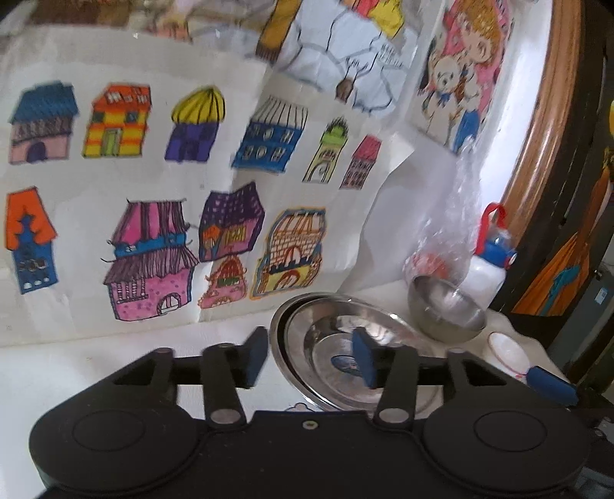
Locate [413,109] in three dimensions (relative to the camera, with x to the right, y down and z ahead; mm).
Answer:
(122, -183, 288)

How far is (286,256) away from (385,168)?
0.154m

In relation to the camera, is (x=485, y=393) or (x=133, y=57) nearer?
(x=485, y=393)

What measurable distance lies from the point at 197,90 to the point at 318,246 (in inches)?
8.23

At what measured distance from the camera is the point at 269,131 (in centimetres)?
20.5

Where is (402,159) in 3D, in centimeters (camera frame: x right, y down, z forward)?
(10.6, -12.0, 30.0)

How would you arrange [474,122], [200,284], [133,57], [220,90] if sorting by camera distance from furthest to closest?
[474,122] > [200,284] > [220,90] > [133,57]

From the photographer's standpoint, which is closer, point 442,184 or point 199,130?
point 199,130

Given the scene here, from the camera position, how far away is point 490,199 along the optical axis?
20.27 inches

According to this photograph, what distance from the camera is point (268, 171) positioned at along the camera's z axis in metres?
0.227

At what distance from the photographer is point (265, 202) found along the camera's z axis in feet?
0.801

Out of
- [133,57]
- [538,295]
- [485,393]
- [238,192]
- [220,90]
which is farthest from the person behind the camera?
[538,295]

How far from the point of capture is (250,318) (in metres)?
0.292

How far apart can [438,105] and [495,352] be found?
34.0cm

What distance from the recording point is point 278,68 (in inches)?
6.95

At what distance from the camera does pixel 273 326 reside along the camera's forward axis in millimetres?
254

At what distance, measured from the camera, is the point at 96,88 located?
4.33 inches

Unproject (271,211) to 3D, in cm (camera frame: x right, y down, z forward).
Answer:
(-3.5, -4.8, 25.4)

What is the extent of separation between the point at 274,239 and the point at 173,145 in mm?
136

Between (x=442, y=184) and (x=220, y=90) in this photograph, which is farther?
(x=442, y=184)

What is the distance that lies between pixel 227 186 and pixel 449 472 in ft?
0.709

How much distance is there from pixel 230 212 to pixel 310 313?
0.435 feet

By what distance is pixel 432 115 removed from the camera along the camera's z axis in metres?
0.316
